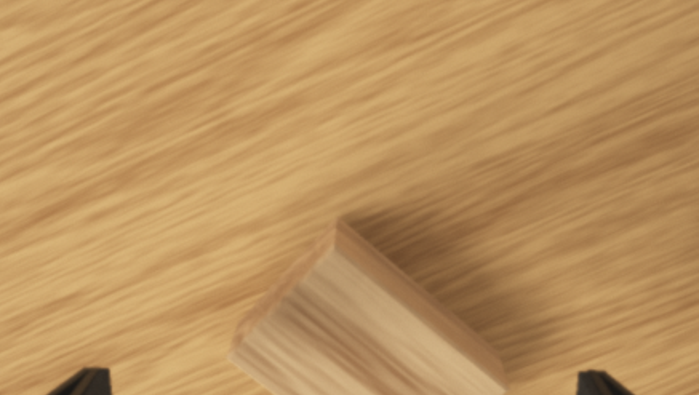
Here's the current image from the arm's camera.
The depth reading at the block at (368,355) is 18.8 centimeters.
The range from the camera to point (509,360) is 21.1 centimeters.
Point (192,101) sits 19.1 centimeters from the camera.
